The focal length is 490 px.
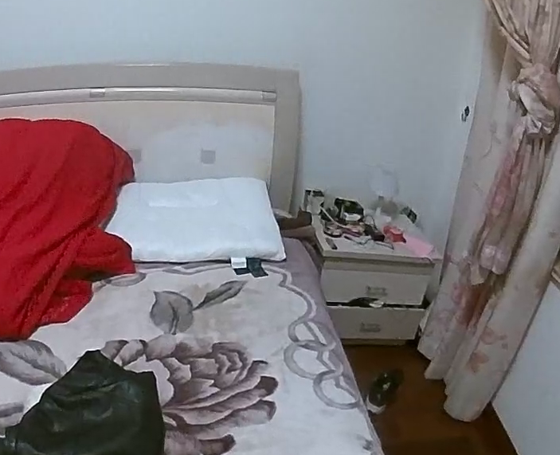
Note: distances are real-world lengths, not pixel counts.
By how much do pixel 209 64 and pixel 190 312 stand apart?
92.2 cm

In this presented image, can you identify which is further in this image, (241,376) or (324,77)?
(324,77)

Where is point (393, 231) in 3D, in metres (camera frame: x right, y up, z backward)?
(0.477, -0.003, -2.042)

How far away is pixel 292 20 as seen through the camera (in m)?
1.81

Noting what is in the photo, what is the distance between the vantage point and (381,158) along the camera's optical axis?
213.0cm

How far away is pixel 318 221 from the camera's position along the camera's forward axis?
1.98 m

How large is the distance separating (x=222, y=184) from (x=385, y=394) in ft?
3.31

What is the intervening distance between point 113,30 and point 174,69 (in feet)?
0.94

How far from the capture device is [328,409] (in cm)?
115.1

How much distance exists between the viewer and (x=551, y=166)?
4.574 feet

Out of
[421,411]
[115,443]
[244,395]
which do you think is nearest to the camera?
[115,443]

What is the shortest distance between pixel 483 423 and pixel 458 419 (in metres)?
0.12

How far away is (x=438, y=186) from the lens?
7.358 feet

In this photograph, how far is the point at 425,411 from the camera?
182.2cm

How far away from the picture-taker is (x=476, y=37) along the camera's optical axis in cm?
194.0

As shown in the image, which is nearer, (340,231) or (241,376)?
(241,376)

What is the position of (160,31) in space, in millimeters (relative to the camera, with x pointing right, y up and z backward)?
(-407, 755, -1731)

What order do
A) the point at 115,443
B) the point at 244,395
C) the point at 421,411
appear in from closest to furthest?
the point at 115,443
the point at 244,395
the point at 421,411

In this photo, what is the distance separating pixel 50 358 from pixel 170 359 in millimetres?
317

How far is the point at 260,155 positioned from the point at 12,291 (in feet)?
3.55

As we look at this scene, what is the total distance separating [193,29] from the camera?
5.745 ft

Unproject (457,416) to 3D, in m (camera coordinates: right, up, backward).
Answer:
(0.748, -0.712, -1.811)

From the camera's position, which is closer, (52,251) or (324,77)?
(52,251)
